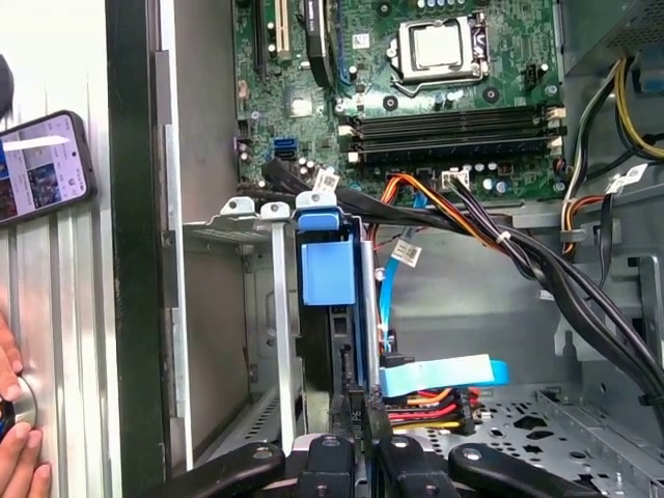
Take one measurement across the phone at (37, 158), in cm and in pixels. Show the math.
True size ≈ 8.0 cm
Edge pixels: (28, 122), (51, 212)
Size in the image = √((51 − 28)² + (212 − 122)²) = 93 px
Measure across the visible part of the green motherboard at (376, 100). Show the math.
True size ≈ 24.5 cm
Edge pixels: (237, 100), (560, 100)
Size in the image = 560 − 237 = 323 px
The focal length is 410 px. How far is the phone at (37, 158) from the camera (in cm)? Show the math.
Distance from the camera = focal length × true size ÷ size in the image = 410 × 8.0 ÷ 93 = 35.3 cm
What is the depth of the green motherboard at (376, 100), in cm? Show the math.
Distance from the camera = focal length × true size ÷ size in the image = 410 × 24.5 ÷ 323 = 31.1 cm
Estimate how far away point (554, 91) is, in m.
0.300
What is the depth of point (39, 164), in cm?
34.5
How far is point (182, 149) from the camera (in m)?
0.219
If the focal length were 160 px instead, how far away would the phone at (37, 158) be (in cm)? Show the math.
Distance from the camera = focal length × true size ÷ size in the image = 160 × 8.0 ÷ 93 = 13.8 cm
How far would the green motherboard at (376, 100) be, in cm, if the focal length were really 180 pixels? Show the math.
Distance from the camera = focal length × true size ÷ size in the image = 180 × 24.5 ÷ 323 = 13.7 cm
